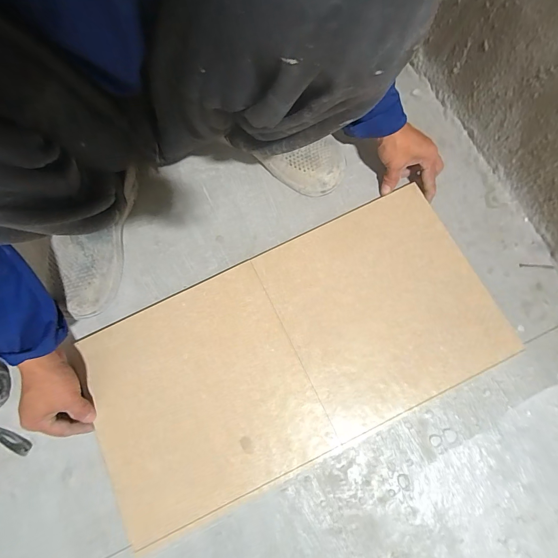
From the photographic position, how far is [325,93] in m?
0.181

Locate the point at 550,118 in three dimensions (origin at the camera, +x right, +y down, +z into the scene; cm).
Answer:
(35.7, -21.1, 42.5)

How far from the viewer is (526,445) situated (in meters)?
0.443

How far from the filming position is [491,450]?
0.443 metres

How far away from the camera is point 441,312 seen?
0.479 m

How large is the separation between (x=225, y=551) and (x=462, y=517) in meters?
0.313

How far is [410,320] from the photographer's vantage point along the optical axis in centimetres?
47.7

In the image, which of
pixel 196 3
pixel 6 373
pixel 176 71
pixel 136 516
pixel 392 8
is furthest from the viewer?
pixel 6 373

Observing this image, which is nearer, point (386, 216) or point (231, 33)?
point (231, 33)

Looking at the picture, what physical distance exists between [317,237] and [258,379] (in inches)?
9.16

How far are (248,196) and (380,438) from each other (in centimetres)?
41.6

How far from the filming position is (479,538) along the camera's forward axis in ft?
1.374

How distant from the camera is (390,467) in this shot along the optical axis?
438 millimetres

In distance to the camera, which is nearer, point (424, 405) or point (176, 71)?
point (176, 71)

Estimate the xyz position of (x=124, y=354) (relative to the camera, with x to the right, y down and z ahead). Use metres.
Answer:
(-0.225, 0.110, 0.460)

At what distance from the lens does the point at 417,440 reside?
44.8 cm

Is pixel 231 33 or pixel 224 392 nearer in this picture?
pixel 231 33

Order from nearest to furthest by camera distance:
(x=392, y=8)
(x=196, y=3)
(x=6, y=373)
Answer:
(x=392, y=8) < (x=196, y=3) < (x=6, y=373)

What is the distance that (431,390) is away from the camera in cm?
45.8

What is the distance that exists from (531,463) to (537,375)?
11.7 cm

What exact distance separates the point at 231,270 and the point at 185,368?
0.519 feet

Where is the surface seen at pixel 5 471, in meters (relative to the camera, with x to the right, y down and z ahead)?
(-0.384, 0.269, 0.440)

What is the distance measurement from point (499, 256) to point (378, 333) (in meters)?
0.234
